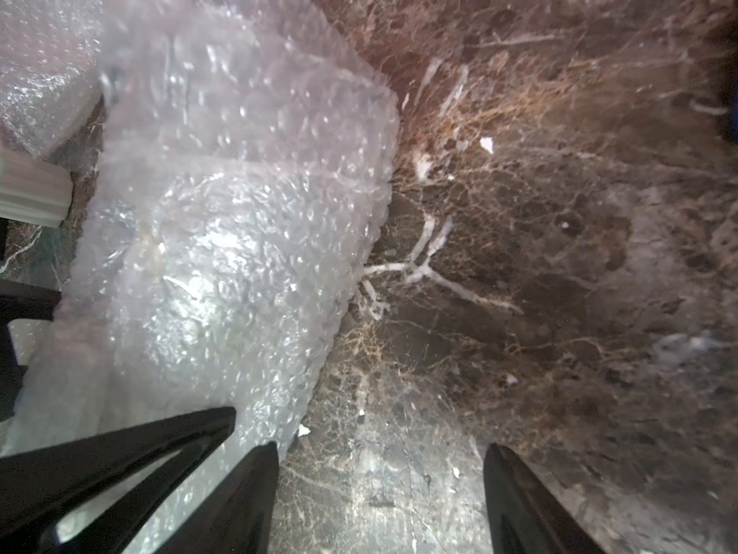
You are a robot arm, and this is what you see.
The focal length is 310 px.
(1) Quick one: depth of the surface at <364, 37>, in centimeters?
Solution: About 17.7 centimeters.
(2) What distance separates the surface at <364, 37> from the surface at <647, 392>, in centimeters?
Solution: Straight line: 20.4 centimeters.
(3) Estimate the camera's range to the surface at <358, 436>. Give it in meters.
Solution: The depth is 0.152 meters.
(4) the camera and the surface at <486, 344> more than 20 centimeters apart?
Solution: no
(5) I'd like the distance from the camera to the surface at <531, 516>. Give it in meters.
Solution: Approximately 0.064 meters.
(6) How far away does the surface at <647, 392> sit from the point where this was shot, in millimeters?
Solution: Somewhere near 104 millimeters.
